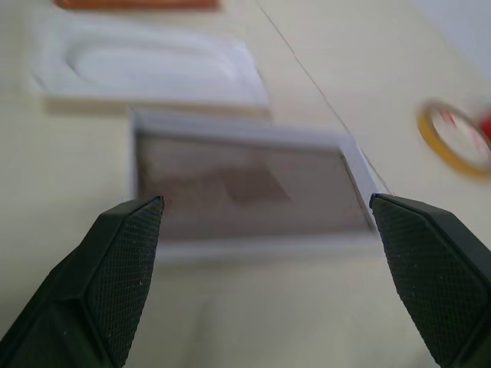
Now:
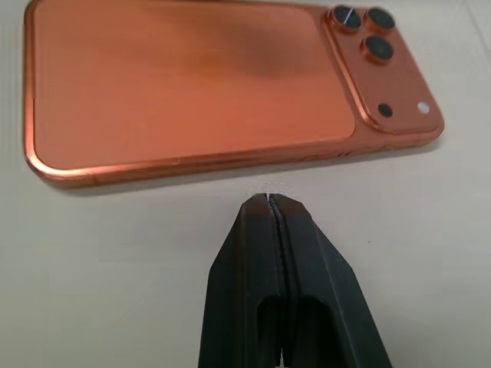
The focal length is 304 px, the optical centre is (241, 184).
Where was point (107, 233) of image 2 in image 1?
[86, 33]
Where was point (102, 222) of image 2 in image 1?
[83, 30]
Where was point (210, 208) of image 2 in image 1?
[125, 29]
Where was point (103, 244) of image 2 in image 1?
[86, 36]
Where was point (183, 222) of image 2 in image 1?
[115, 32]
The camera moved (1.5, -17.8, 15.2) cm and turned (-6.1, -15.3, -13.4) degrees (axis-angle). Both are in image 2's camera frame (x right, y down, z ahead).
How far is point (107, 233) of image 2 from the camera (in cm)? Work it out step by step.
Match in image 1: (86, 33)
Lens distortion: small
With the camera's turn undone = (86, 33) rotated by (6.1, 15.3, 13.4) degrees = (212, -18)
Shift in y = -18 - 233 = -251 px
Pixels from centre = -18 - 184 = -202 px
Depth = (focal length × move down - pixels from centre × move ahead) / shift = (304 × (-17.8) - (-202) × 15.2) / (-251) = (-5411.2 - (-3070.4)) / (-251) = -2340.8 / (-251) = 9.3 cm
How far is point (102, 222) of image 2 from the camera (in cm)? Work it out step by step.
Match in image 1: (83, 30)
Lens distortion: small
With the camera's turn undone = (83, 30) rotated by (6.1, 15.3, 13.4) degrees = (210, -21)
Shift in y = -21 - 222 = -243 px
Pixels from centre = -21 - 184 = -205 px
Depth = (focal length × move down - pixels from centre × move ahead) / shift = (304 × (-17.8) - (-205) × 15.2) / (-243) = (-5411.2 - (-3116)) / (-243) = -2295.2 / (-243) = 9.4 cm
